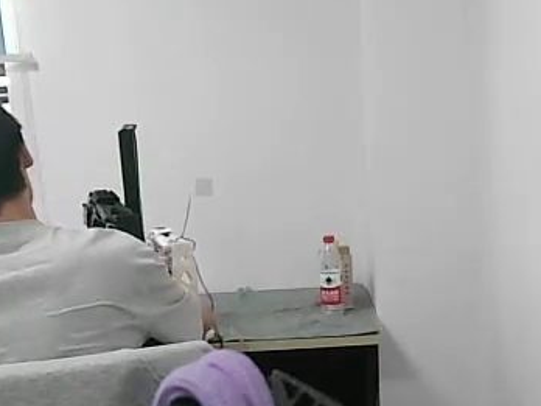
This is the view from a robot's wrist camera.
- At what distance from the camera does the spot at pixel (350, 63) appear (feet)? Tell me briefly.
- The depth at the spot at pixel (350, 63) is 6.9 feet.
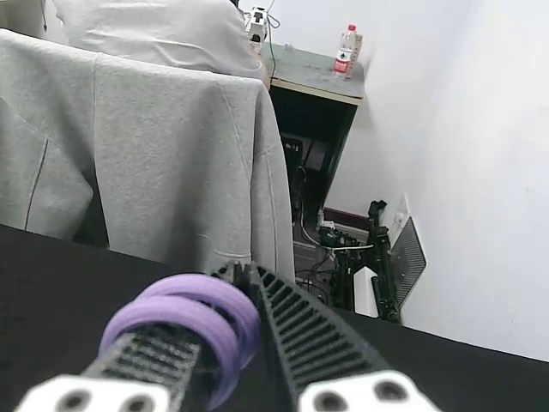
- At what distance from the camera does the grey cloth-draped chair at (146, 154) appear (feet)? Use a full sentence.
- The depth at the grey cloth-draped chair at (146, 154) is 2.0 feet.
